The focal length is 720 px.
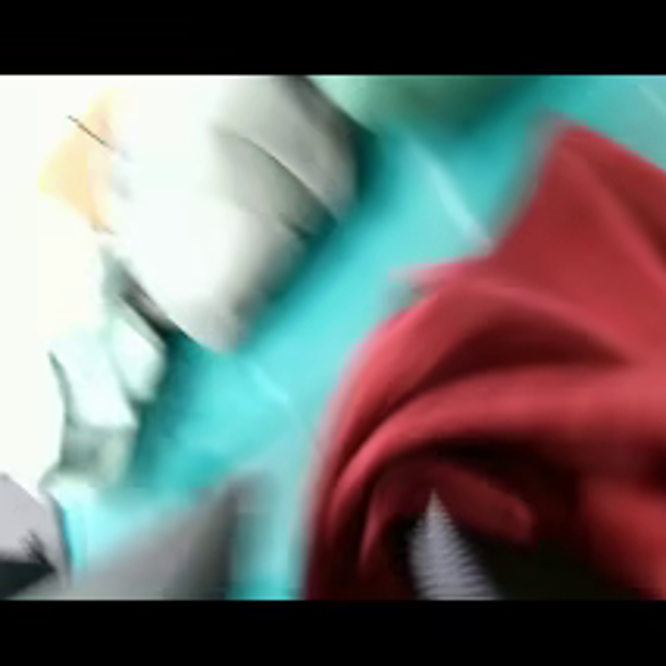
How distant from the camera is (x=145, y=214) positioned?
441 mm

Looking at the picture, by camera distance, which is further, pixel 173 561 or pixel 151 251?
pixel 151 251

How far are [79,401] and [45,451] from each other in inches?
1.57

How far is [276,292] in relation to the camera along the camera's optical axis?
464 mm

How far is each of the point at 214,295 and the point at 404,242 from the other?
4.68 inches

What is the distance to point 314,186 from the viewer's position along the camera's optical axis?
0.424 m

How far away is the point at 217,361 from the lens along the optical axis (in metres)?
0.482

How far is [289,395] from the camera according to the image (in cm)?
43.1

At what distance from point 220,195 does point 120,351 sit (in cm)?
12.7

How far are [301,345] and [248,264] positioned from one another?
2.30 inches

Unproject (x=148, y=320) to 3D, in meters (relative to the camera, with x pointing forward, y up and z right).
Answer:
(0.480, 0.009, -0.125)

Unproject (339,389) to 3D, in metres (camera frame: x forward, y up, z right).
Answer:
(0.406, -0.032, 0.004)

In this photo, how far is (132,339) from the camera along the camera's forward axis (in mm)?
464

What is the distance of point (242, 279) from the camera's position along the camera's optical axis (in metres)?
0.432

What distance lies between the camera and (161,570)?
0.115 m

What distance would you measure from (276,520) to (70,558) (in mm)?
210

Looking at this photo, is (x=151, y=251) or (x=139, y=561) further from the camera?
(x=151, y=251)

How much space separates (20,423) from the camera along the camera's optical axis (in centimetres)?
47.8

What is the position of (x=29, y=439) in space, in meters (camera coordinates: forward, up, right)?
(0.470, -0.072, -0.205)

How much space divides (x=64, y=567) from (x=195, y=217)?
11.38 inches

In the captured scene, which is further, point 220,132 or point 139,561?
point 220,132
